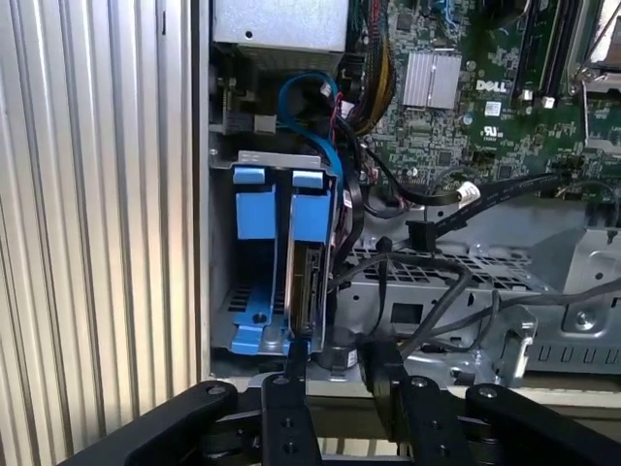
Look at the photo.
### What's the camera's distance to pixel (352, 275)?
29.4 centimeters.

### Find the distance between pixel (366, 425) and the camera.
23.8 centimeters.

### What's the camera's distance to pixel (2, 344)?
39.8 centimeters.

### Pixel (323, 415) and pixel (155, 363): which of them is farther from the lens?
Pixel (155, 363).

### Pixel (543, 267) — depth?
31.5 centimeters.

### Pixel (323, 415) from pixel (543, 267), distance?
21.9 centimeters.

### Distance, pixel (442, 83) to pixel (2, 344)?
50.1 centimeters.

